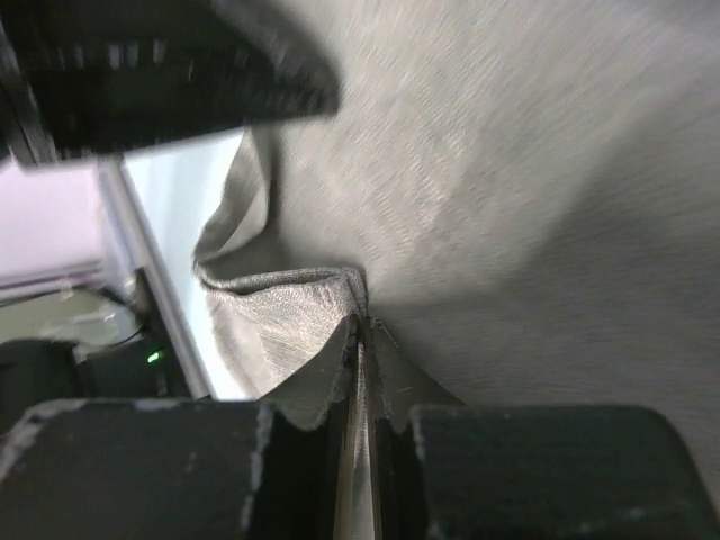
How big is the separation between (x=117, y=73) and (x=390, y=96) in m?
0.077

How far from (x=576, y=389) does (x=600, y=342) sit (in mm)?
14

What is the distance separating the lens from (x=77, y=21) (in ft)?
0.375

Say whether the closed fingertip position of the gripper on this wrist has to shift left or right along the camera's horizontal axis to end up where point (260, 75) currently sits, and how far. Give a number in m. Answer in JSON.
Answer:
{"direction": "left", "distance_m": 0.031}

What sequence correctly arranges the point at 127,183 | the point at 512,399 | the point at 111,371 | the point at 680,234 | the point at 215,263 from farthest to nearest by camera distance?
the point at 127,183 > the point at 111,371 > the point at 215,263 > the point at 512,399 > the point at 680,234

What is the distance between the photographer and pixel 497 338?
117 mm

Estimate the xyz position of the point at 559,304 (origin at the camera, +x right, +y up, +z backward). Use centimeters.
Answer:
(4.5, -0.8, -10.1)

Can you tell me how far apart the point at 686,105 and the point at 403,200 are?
0.075m

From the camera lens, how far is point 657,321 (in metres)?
0.085

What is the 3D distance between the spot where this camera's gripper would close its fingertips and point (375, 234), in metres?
0.029

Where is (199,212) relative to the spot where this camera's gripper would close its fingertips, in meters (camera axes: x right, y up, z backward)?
(-0.104, 0.053, -0.136)

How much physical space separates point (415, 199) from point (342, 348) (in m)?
0.050

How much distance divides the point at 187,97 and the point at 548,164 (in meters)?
0.104

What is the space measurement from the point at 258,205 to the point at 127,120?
0.260 ft

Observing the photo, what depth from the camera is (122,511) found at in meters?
0.030

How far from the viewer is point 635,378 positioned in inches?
3.55

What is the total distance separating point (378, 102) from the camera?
136mm

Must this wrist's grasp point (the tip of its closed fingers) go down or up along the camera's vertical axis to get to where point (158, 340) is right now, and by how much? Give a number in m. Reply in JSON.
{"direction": "down", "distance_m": 0.050}

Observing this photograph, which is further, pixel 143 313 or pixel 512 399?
pixel 143 313

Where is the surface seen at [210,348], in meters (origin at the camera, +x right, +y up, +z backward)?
(-0.110, -0.058, -0.318)

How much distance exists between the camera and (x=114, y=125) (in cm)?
12.6

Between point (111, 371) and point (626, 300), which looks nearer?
point (626, 300)

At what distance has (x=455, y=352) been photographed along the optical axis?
130mm

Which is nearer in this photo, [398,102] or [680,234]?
[680,234]

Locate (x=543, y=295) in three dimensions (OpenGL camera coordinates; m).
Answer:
(0.043, -0.006, -0.103)

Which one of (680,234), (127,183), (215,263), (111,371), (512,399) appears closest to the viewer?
(680,234)

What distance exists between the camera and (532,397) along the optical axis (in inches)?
4.36
